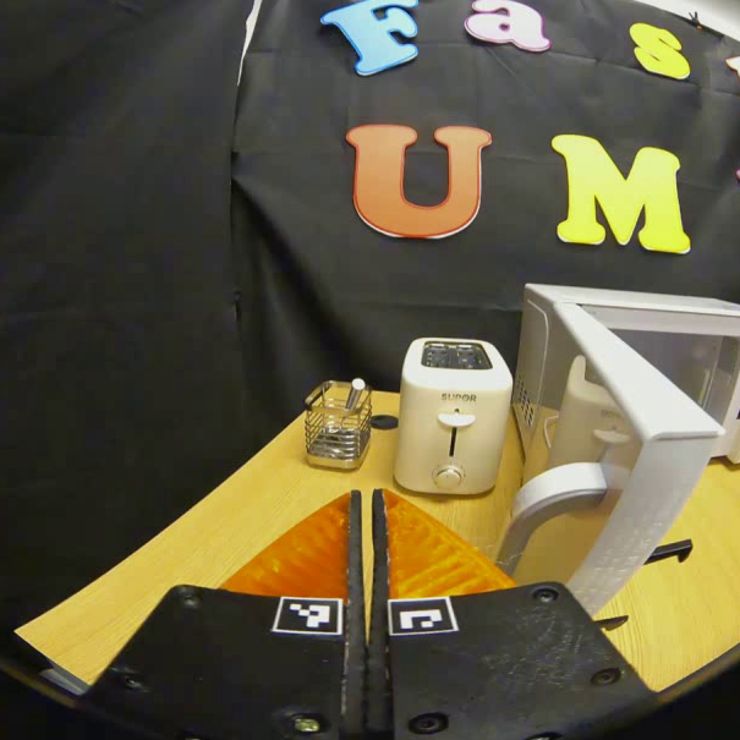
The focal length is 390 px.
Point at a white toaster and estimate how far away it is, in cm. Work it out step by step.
Pixel: (458, 378)
Opposite edges: (400, 412), (507, 420)
Size in the image = √((507 - 400)² + (420 - 412)²) = 107 px
True size ≈ 10.9 cm
Depth = focal length · true size / size in the image = 390 · 10.9 / 107 = 39.7 cm
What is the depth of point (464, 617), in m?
0.060
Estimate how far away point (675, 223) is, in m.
0.636
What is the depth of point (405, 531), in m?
0.111
